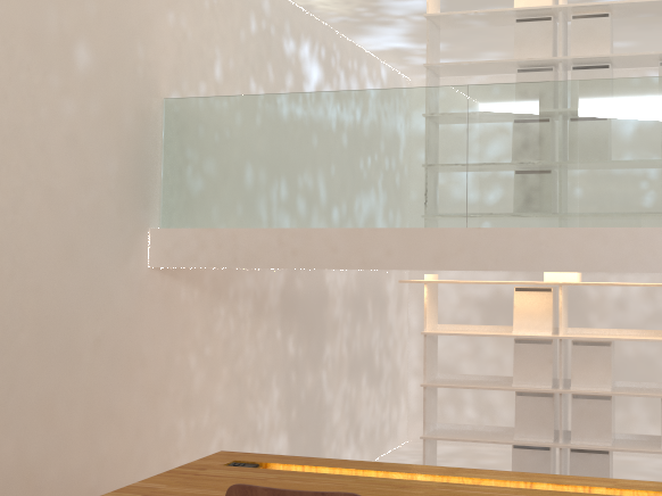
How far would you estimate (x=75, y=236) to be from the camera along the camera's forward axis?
517 centimetres

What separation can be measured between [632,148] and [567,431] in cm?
219

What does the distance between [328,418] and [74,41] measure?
4.42m

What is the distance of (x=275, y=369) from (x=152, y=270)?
1.93 meters

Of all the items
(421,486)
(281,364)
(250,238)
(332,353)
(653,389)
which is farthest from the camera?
(332,353)

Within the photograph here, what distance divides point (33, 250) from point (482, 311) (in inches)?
254

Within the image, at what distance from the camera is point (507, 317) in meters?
10.5

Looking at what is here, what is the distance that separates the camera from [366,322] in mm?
9515

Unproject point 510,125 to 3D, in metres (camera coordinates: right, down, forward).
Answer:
(0.94, -0.64, 5.23)

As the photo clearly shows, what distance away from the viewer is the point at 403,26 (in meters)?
8.48

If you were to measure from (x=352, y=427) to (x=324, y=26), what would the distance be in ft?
11.6

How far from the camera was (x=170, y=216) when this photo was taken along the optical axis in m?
5.92

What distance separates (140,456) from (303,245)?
1.52m

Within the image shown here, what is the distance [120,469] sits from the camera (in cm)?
559

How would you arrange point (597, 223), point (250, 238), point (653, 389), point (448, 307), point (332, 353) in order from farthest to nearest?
point (448, 307) > point (332, 353) > point (653, 389) > point (250, 238) > point (597, 223)

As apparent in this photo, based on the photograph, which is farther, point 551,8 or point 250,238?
point 551,8

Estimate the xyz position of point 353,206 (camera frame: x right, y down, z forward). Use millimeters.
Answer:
(122, -228, 5521)

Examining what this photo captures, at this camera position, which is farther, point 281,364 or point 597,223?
point 281,364

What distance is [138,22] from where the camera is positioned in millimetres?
5690

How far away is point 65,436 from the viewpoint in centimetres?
512

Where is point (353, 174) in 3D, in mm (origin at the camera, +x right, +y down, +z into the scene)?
(123, -403, 5527)

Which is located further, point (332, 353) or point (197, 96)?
point (332, 353)

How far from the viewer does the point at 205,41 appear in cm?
644
